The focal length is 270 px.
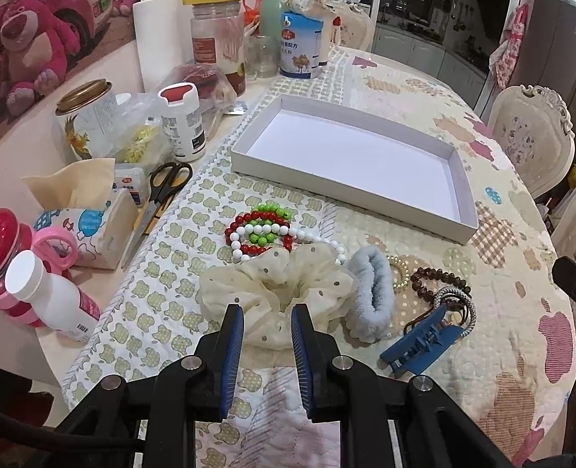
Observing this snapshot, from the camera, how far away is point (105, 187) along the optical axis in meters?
0.231

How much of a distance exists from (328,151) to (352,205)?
4.30 inches

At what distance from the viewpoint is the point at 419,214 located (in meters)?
0.290

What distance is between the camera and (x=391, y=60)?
2.810ft

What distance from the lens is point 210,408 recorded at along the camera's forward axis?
0.061 meters

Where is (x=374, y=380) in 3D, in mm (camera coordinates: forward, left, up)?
(67, -27, -43)

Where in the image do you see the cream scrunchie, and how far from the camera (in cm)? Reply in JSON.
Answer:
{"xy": [268, 291], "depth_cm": 21.7}

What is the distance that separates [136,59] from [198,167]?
0.869 feet

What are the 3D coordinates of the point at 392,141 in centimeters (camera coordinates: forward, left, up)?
(42.8, -18.7, 16.4)

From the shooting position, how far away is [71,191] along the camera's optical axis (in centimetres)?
22.3

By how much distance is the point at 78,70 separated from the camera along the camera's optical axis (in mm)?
233

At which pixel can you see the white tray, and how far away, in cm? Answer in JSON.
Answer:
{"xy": [355, 195], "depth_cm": 30.7}

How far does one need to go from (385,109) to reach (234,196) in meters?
0.415

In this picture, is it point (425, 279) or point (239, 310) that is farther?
point (425, 279)

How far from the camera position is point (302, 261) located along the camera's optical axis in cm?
23.3

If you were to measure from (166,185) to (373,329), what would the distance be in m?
0.288

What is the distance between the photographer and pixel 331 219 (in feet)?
1.015

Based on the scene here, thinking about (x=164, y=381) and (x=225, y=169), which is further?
(x=225, y=169)
